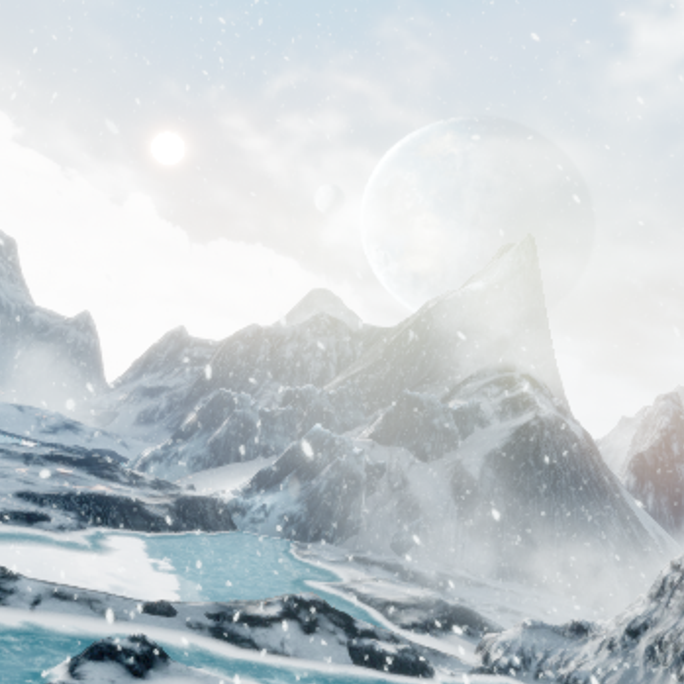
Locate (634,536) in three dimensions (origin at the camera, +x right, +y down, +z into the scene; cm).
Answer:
(1851, 1191, 4094)

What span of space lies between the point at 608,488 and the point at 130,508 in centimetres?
3098

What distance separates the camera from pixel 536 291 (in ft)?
228

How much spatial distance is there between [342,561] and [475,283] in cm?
4839

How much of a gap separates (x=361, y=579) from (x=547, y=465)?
19307mm

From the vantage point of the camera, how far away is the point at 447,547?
36538 mm

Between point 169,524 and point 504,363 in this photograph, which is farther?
point 504,363

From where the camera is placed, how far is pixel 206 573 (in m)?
22.7

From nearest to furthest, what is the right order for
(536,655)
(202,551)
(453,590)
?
(536,655)
(202,551)
(453,590)

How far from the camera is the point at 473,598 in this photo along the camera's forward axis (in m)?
27.8

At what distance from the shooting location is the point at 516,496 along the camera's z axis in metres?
40.0

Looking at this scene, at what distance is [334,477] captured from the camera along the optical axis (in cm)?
3789

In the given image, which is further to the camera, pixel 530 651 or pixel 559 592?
pixel 559 592

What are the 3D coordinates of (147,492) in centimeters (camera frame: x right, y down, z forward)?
(-978, 745, 3460)

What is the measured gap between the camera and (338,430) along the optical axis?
184 feet

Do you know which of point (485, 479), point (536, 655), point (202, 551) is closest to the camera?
point (536, 655)

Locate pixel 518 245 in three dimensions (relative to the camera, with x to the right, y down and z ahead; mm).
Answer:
(21312, -11549, 72988)

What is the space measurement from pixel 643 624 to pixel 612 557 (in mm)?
22389

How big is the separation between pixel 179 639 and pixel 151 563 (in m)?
8.33

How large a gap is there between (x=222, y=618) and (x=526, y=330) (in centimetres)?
5189

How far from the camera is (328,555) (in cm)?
3078

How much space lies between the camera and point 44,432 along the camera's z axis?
65462 mm
